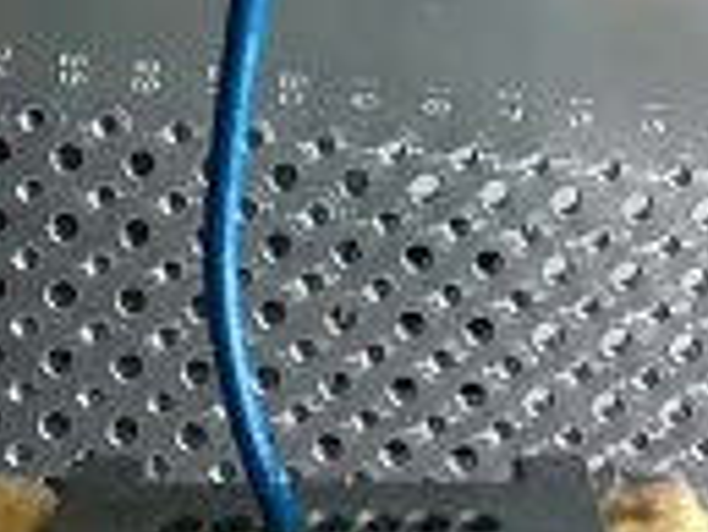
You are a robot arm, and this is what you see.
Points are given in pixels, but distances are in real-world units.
Input: Quick check: how far is point (343,172) from point (375,189)? No need to be exact.
Output: 1 cm
Input: What distance separates point (282,112) from the camera? No need to be exact.
Output: 42 cm
Input: How far into the scene is point (343,172), counting from the camera? No need to be exact.
Output: 43 cm
Input: What's the length of the vector from point (496,463) to point (282,112)? No need to be exact.
Output: 11 cm
Input: In this photo, does point (485,463) lie less than 70 cm from the point the shot was taken from? True or false?
Output: true
Input: I need the actual distance from point (128,238) to point (485,463), not the on-screen one. No need to be exact.
Output: 11 cm
